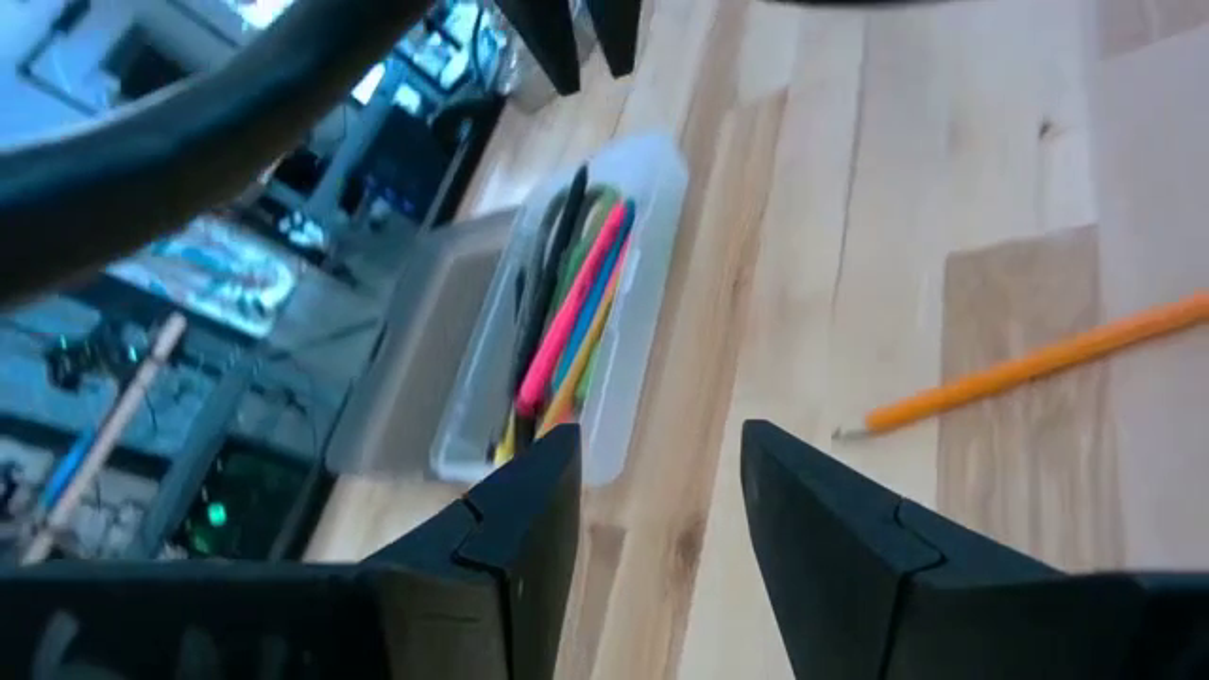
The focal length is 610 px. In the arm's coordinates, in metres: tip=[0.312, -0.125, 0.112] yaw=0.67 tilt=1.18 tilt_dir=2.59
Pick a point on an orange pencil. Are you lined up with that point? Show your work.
Orange pencil: at (1164, 320)
Going straight down, the gripper lands at: (914, 619)
Error right in the image ≈ 0.095 m
Error up in the image ≈ 0.063 m
Image right, in the arm's axes = (cos(yaw), sin(yaw)) = (cos(0.67), sin(0.67)) = (0.784, 0.621)
Image up, in the arm's axes = (-sin(yaw), cos(yaw)) = (-0.621, 0.784)
Move = error right * image right + error up * image up = 0.095 * (0.784, 0.621) + 0.063 * (-0.621, 0.784) = (0.035, 0.108) m
Goal = tip + move = (0.312, -0.125) + (0.035, 0.108) = (0.347, -0.017) m
Distance to move = sqrt(0.035^2 + 0.108^2) = 0.114 m
Lined up (within 0.02 m)? 0.114 >= 0.02, so no
